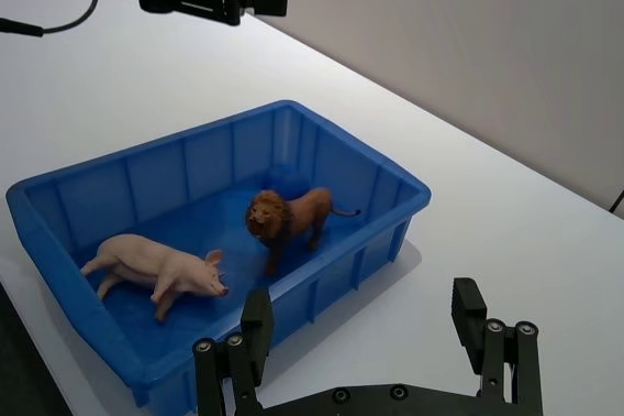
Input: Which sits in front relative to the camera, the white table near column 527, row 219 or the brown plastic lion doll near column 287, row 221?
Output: the brown plastic lion doll
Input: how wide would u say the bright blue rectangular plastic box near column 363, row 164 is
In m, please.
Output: 0.180 m
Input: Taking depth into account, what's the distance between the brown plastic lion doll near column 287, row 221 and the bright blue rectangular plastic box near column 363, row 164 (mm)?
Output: 93 mm
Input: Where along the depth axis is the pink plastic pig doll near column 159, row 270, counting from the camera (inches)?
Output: 11.4 in
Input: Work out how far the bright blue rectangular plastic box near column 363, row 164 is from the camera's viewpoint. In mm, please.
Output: 377 mm
